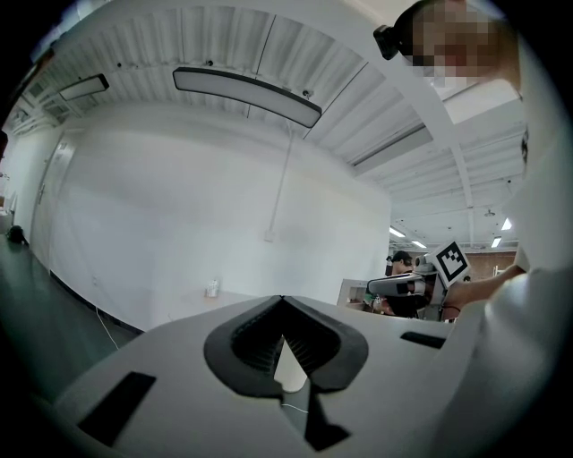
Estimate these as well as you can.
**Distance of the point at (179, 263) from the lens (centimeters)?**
Its depth is about 97.3 centimeters.

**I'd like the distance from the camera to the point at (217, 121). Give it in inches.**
Depth: 45.4 inches.

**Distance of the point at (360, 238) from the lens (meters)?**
The point at (360, 238) sits about 1.677 meters away.

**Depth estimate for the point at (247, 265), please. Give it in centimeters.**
Estimated at 117.2 centimeters.

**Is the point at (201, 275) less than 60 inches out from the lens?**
yes

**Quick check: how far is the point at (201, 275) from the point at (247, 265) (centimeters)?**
approx 41.3 centimeters

